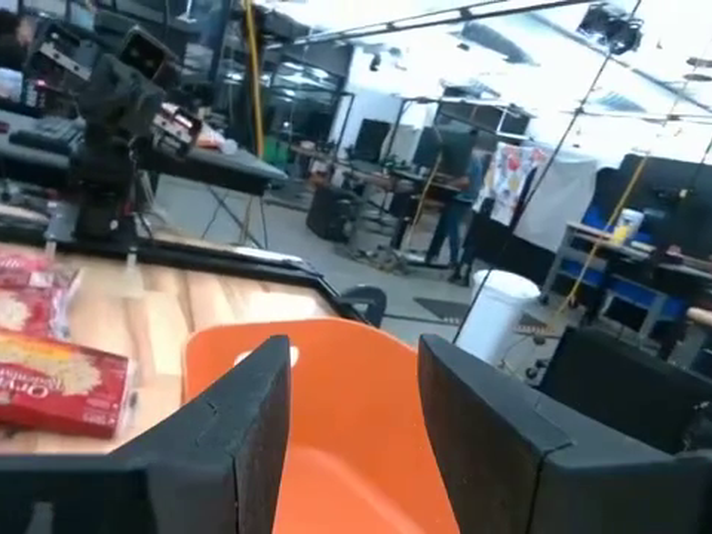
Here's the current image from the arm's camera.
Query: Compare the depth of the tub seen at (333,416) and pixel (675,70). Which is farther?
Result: Of the pair the tub seen at (333,416) and pixel (675,70), the one farther out is pixel (675,70).
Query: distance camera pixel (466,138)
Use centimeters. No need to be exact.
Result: In camera coordinates, pixel (466,138) has a depth of 453 cm.
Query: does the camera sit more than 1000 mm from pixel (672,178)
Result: yes
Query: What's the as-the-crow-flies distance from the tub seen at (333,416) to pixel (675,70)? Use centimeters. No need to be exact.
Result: The 3D distance between the tub seen at (333,416) and pixel (675,70) comes to 527 cm.
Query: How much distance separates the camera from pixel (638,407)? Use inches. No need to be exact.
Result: Relative to the camera, pixel (638,407) sits at a depth of 85 in.
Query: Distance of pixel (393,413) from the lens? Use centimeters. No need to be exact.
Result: The range from the camera to pixel (393,413) is 38 cm.
